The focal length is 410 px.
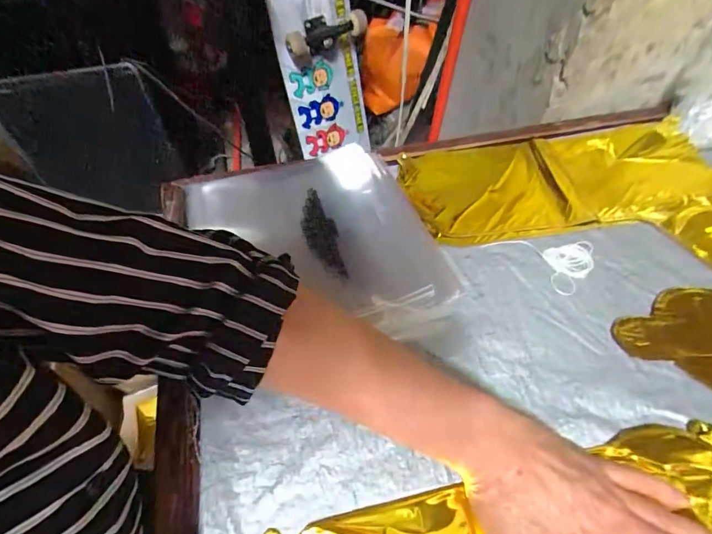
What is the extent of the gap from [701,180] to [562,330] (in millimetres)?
281

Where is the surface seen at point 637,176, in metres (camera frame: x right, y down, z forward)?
(0.323, -0.105, 0.489)

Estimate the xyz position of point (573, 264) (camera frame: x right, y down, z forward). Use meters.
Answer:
(0.211, -0.003, 0.414)

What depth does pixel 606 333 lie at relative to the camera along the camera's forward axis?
14.89 inches

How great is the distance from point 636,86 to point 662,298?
303mm

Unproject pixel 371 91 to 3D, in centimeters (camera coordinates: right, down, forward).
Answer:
(4.6, -54.1, 126.3)

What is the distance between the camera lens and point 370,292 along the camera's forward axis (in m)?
0.38

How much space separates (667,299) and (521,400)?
18.0cm

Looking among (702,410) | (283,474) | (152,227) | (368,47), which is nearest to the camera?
(152,227)

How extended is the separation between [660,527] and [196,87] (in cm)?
114.8

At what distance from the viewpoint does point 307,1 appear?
90.7cm

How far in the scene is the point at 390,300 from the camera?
0.38 metres

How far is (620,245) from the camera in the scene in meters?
0.43

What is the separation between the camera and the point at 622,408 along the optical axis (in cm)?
34.0

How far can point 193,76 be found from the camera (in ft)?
3.22

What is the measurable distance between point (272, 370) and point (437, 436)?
11.5 cm

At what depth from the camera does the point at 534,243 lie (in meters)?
0.43

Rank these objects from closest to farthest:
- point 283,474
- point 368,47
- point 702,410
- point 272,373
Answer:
point 272,373 → point 283,474 → point 702,410 → point 368,47

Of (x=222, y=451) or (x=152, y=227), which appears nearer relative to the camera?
(x=152, y=227)

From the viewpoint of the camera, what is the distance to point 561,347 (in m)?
0.37

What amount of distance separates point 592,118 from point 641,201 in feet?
0.44

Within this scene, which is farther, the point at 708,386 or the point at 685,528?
the point at 708,386

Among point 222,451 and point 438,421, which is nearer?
point 438,421
